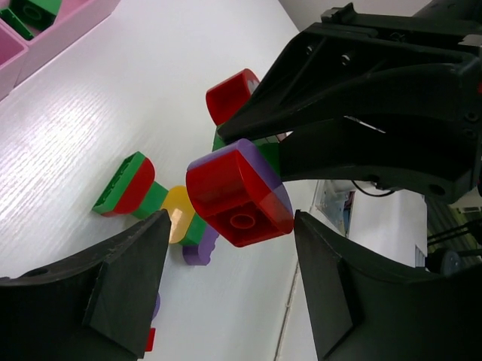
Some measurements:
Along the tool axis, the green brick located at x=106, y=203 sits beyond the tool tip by 70 millimeters.
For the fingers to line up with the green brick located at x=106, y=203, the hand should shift 113 millimeters left.
